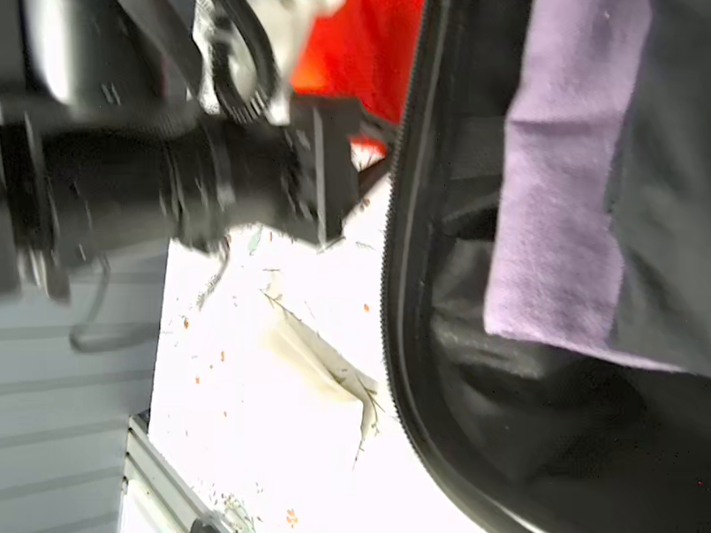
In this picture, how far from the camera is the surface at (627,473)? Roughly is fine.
It's 21cm away.

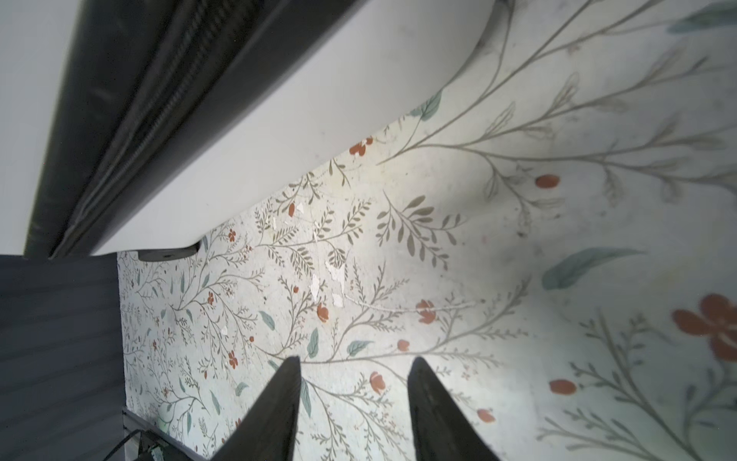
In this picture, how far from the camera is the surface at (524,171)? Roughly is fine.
It's 11cm away.

